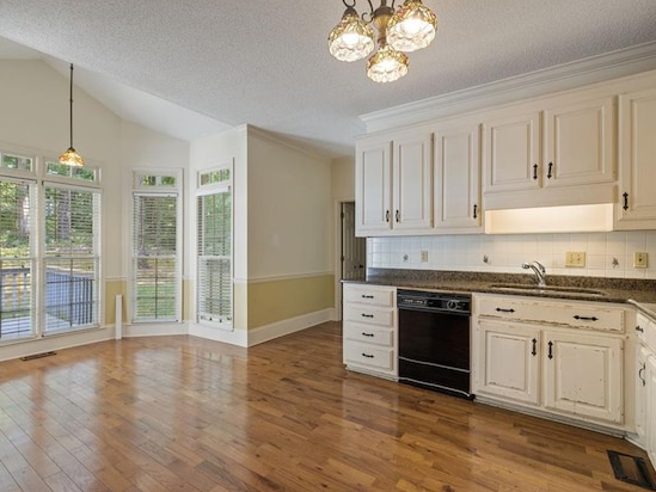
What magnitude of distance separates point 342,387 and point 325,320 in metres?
2.84

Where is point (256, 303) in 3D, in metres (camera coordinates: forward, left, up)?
(4.61, 0.98, -0.79)

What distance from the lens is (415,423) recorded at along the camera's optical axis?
8.03 feet

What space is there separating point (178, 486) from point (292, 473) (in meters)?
0.61

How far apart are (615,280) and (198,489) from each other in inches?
129

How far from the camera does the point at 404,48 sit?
154cm

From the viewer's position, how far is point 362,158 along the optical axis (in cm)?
365

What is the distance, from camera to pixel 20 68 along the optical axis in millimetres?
4089

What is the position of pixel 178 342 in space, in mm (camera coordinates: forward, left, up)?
(4708, 2073, -1337)

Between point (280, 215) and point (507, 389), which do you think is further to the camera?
point (280, 215)

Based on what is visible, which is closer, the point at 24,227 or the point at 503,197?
the point at 503,197

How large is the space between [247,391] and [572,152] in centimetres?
334

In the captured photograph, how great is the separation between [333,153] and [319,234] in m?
1.40

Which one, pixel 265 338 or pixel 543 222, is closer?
pixel 543 222

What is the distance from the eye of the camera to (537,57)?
2707mm

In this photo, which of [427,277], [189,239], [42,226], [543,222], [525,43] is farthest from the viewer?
[189,239]

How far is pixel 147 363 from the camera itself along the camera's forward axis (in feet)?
12.5

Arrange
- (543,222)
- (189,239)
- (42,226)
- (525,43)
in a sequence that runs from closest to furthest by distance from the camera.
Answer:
(525,43)
(543,222)
(42,226)
(189,239)

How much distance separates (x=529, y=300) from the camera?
8.23 ft

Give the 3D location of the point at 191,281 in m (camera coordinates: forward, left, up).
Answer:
(5.13, 2.06, -0.53)

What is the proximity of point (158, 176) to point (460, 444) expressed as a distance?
5.13 m

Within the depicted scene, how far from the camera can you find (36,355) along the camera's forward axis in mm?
4136

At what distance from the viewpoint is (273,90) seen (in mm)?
3352
